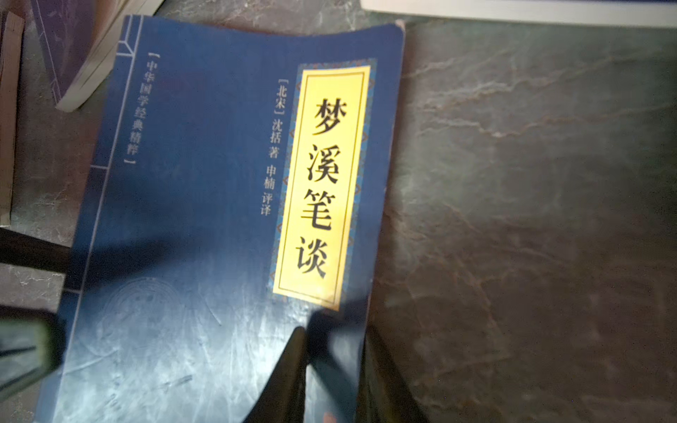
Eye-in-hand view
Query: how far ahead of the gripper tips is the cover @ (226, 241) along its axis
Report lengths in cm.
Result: 3.0 cm
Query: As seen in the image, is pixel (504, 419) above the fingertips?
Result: no
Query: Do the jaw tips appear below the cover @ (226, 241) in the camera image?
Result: yes
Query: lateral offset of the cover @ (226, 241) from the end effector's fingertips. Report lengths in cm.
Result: left by 5.1 cm
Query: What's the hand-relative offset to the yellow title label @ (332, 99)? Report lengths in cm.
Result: left by 0.2 cm, up by 8.2 cm, forward by 4.6 cm
